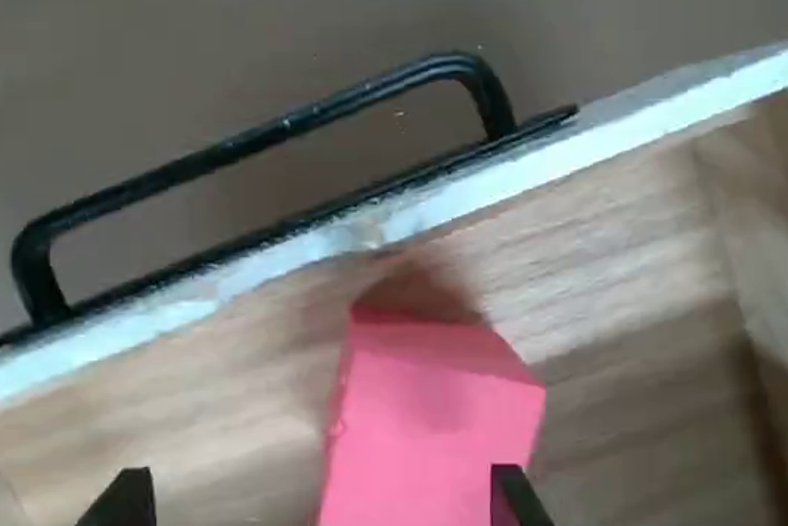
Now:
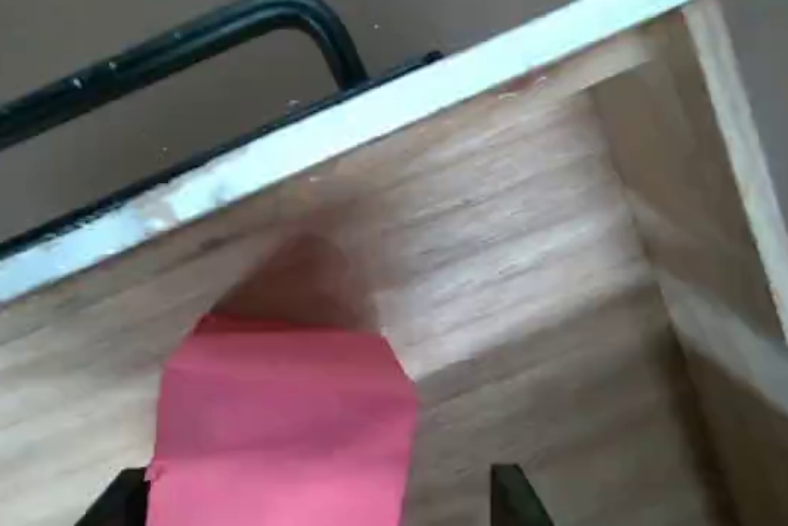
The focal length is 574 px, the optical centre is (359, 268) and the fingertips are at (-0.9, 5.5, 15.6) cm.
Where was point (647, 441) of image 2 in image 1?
[715, 431]
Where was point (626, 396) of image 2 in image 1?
[700, 392]
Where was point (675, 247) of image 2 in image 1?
[756, 268]
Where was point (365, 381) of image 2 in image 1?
[495, 371]
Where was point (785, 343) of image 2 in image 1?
out of view
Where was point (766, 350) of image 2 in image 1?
out of view
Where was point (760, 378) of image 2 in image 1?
out of view
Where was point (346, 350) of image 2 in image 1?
[474, 343]
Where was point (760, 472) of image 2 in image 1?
out of view
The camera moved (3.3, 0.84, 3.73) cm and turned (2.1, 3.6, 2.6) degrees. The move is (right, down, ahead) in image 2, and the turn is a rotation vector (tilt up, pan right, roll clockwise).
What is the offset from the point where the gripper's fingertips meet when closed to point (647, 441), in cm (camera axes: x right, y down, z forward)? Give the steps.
Match in image 1: (715, 431)
Lens distortion: small, but there's too little parallax to triangulate reliably
Depth by eye ≈ 21.3 cm
Right of the camera = (x - centre x) · depth / focal length = (647 - 359) · 21.3 / 574 = 10.7 cm
Down from the camera = (y - centre y) · depth / focal length = (441 - 268) · 21.3 / 574 = 6.4 cm
From the fingertips = (right, down, depth) - fingertips = (10.7, 6.4, 21.3) - (-0.9, 5.5, 15.6) = (11.6, 0.9, 5.7) cm
If I closed now, would that point be between the fingertips? no
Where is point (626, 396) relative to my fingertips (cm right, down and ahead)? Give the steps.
Match in image 1: (700, 392)
Lens distortion: small, but there's too little parallax to triangulate reliably
Depth by eye ≈ 20.9 cm
Right of the camera = (x - centre x) · depth / focal length = (626 - 359) · 20.9 / 574 = 9.7 cm
Down from the camera = (y - centre y) · depth / focal length = (396 - 268) · 20.9 / 574 = 4.7 cm
From the fingertips = (right, down, depth) - fingertips = (9.7, 4.7, 20.9) - (-0.9, 5.5, 15.6) = (10.6, -0.8, 5.3) cm
If I closed now, would that point be between the fingertips? no
